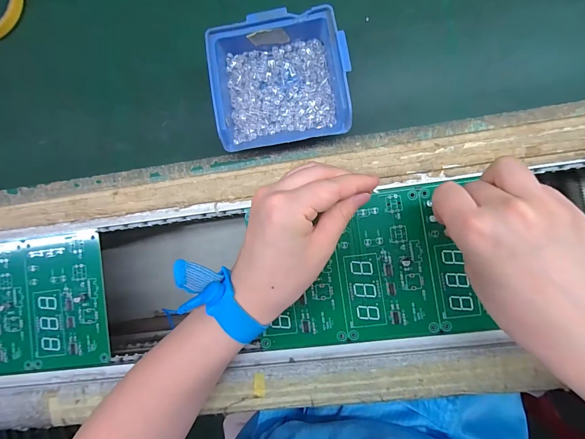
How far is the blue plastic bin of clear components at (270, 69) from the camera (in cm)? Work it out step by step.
Opposite edges: (209, 88), (351, 65)
Actual size ≈ 11.8 cm
Size in the image = sqrt((351 - 209)^2 + (88 - 65)^2) = 144 px
Focal length ≈ 330 px
Depth = focal length * actual size / size in the image = 330 * 11.8 / 144 = 27.0 cm
